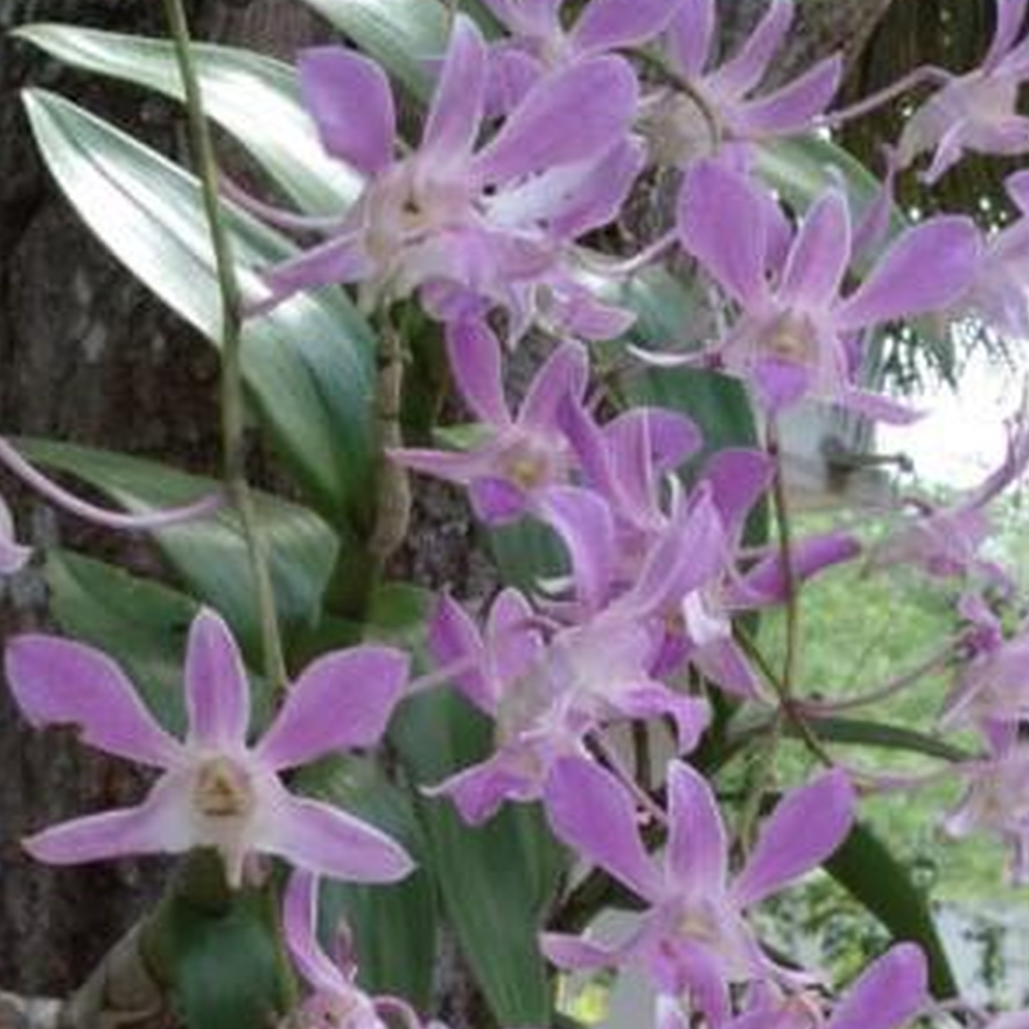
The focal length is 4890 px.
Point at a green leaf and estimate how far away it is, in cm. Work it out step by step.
Pixel: (183, 278)
Endpoints: (36, 89), (372, 498)
Apparent size = sqrt((372 - 36)**2 + (498 - 89)**2) = 529 px
Actual size ~ 9.5 cm
Distance from the camera = focal length * actual size / apparent size = 4890 * 9.5 / 529 = 87.8 cm
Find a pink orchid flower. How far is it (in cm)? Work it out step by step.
Pixel: (215, 754)
Endpoints: (26, 719), (400, 848)
Apparent size = sqrt((400 - 26)**2 + (848 - 719)**2) = 396 px
Actual size ~ 5.7 cm
Distance from the camera = focal length * actual size / apparent size = 4890 * 5.7 / 396 = 70.4 cm
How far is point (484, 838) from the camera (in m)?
0.868
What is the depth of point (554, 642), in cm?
77.7
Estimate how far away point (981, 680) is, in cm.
90.1
